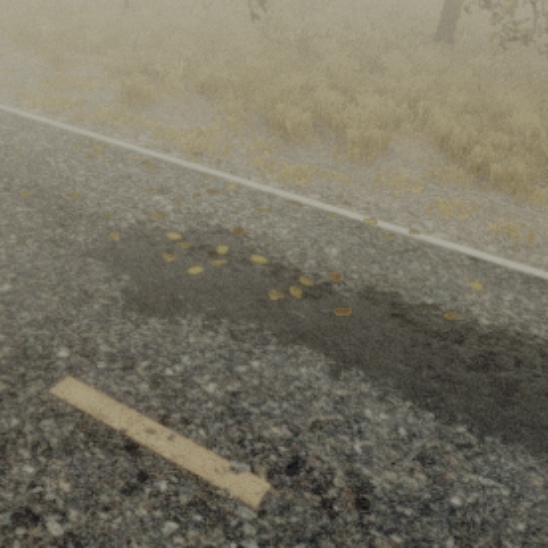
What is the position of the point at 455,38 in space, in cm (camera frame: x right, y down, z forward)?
(415, -543, 1433)

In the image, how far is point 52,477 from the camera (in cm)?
346

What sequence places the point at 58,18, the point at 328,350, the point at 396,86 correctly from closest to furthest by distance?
the point at 328,350 < the point at 396,86 < the point at 58,18

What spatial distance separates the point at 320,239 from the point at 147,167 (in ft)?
7.66

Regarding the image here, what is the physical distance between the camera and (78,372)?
13.6 feet

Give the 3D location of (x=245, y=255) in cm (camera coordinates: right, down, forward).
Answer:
(-26, -19, 564)

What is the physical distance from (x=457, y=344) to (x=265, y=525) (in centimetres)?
217

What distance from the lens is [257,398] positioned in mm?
4093

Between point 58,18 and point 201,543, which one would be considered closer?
point 201,543

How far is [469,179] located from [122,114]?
4992 millimetres

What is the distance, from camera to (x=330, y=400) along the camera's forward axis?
414 cm

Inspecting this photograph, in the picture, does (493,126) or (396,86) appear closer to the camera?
(493,126)

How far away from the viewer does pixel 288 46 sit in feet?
44.0

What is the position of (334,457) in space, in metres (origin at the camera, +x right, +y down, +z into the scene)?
(0.34, 1.04, 3.74)

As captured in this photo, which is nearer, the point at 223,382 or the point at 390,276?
the point at 223,382

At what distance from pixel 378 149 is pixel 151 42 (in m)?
6.60

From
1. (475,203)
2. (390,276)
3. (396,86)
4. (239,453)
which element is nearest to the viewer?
(239,453)

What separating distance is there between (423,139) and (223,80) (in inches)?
140

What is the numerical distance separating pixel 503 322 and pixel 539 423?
1139 mm

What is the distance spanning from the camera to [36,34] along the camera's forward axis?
1212 cm

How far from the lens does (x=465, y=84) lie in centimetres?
1079

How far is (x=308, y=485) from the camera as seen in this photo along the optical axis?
3556 mm

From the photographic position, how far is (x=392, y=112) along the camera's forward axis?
31.3ft
